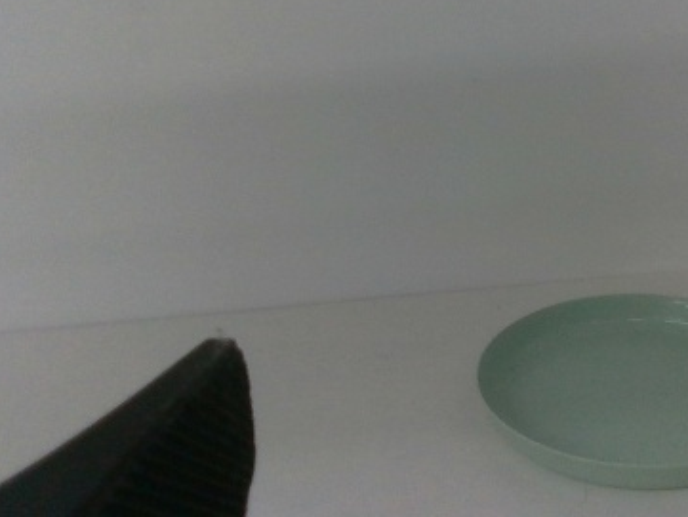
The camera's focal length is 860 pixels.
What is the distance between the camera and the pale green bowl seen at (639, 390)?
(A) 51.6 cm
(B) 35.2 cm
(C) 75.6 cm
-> A
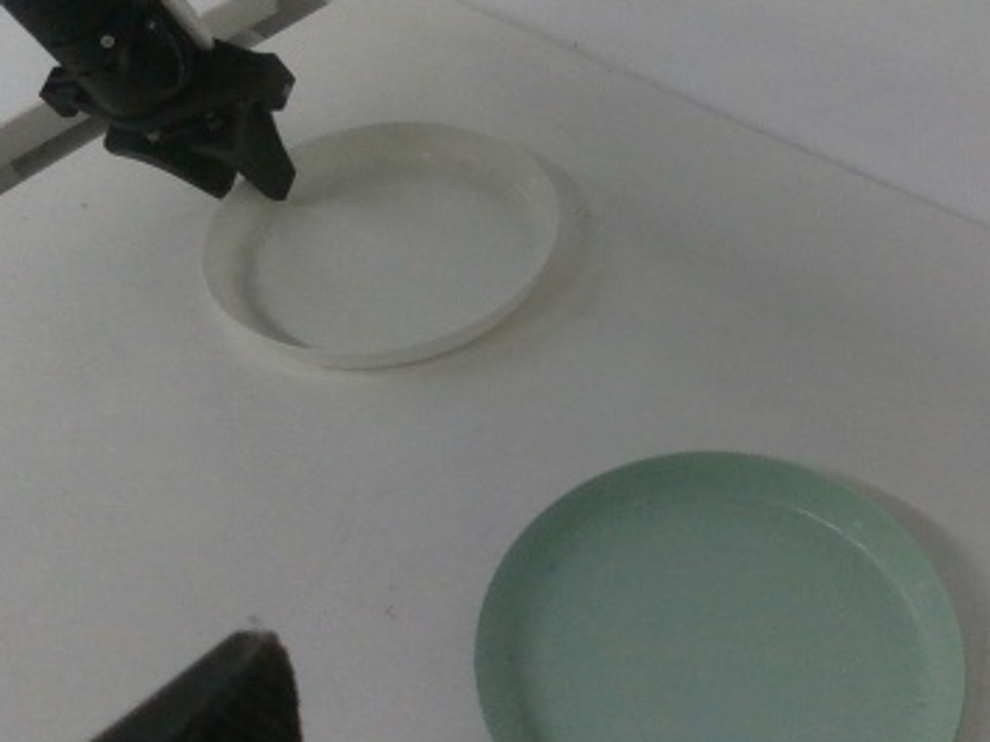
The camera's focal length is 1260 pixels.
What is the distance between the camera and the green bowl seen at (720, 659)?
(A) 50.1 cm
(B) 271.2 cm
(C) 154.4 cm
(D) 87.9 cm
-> A
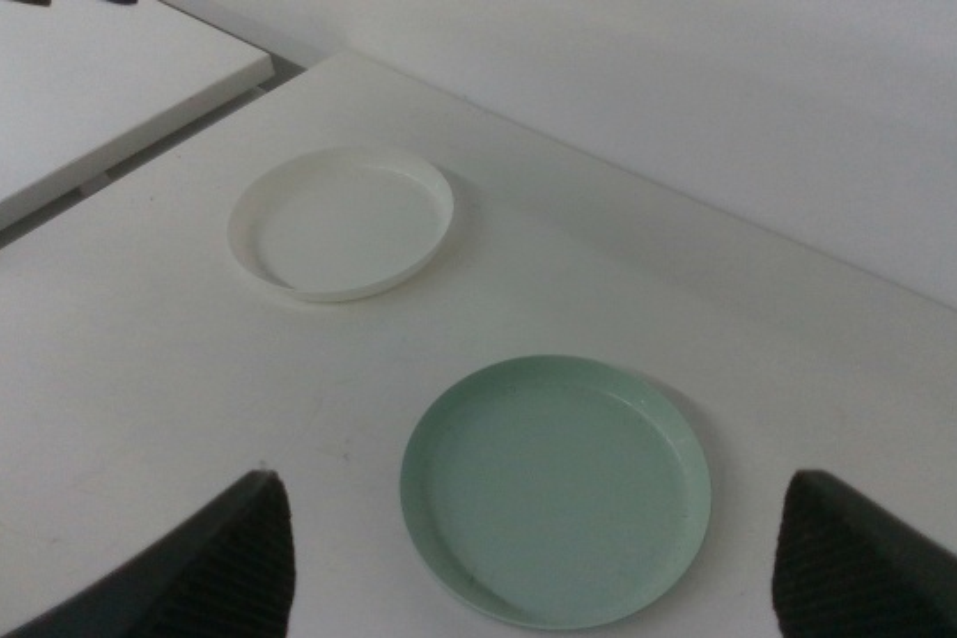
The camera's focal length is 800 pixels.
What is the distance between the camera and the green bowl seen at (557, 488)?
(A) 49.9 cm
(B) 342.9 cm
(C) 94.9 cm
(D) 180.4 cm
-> A
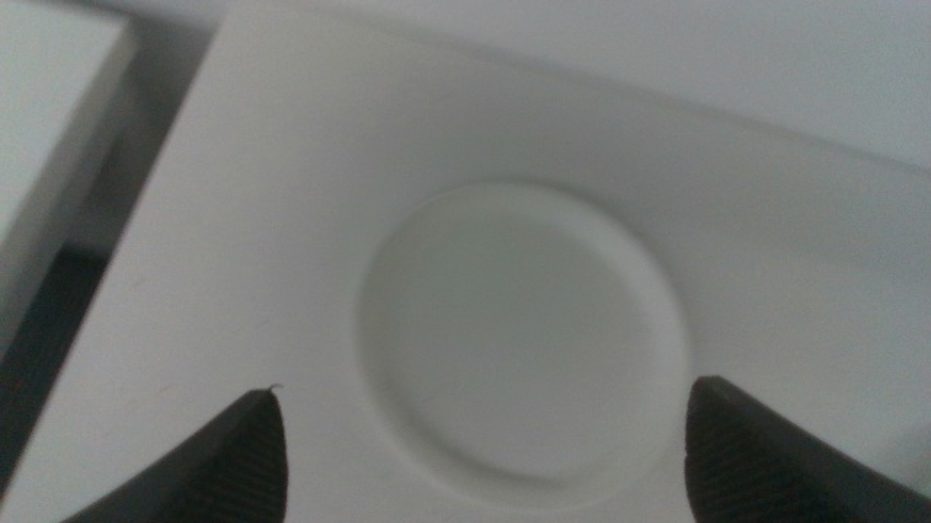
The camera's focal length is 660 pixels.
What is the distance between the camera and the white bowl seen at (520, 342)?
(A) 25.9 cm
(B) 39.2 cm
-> B
